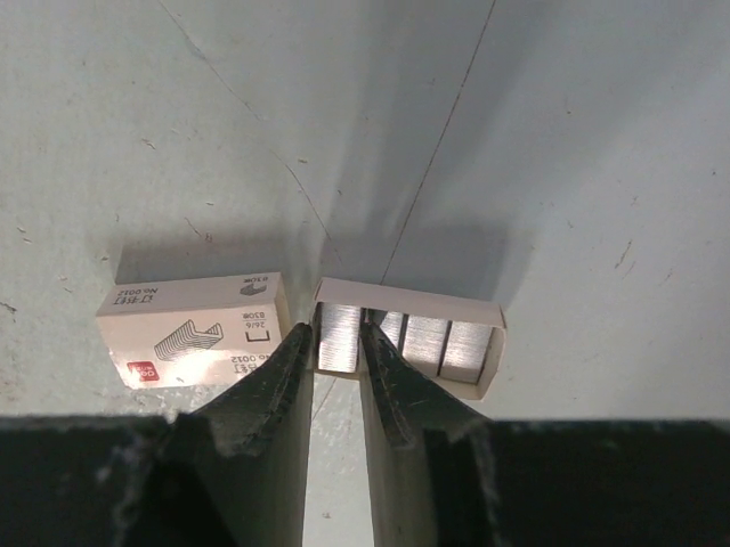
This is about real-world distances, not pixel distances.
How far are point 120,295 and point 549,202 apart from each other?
0.129 meters

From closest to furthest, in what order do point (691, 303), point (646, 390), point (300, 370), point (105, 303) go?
point (300, 370) → point (105, 303) → point (691, 303) → point (646, 390)

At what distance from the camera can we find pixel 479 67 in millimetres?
122

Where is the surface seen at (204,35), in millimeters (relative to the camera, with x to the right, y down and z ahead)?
(-38, -57, 115)

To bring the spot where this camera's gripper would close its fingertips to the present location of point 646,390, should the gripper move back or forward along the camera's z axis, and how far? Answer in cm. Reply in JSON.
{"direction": "forward", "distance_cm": 3.5}

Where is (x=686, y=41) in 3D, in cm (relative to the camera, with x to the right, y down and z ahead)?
(7.7, -5.6, 12.1)

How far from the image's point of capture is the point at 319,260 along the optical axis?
0.149 metres

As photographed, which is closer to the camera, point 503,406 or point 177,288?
point 177,288

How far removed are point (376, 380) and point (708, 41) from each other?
0.371 feet

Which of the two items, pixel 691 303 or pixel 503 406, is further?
pixel 503 406

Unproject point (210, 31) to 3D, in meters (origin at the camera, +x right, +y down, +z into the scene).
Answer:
(-0.037, -0.058, 0.114)

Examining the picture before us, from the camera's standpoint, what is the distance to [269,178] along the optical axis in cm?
13.4

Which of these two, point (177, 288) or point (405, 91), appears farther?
point (177, 288)

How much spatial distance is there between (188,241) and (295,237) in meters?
0.032

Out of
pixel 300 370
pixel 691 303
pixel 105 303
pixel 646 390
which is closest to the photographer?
pixel 300 370

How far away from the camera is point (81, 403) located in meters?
0.178

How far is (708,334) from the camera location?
6.74 inches

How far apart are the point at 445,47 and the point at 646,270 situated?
0.094m

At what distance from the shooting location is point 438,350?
0.518 feet

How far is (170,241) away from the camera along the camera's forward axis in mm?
143

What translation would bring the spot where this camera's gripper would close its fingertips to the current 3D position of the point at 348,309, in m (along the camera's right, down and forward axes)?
(0.004, -0.007, 0.003)

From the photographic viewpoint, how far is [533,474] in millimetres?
35

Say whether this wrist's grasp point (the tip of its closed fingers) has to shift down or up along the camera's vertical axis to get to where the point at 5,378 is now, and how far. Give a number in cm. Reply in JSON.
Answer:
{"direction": "down", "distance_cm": 2.0}

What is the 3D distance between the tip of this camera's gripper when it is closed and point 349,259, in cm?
2.3

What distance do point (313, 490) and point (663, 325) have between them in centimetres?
15.0

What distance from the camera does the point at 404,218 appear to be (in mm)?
143

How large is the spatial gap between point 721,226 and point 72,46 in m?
0.183
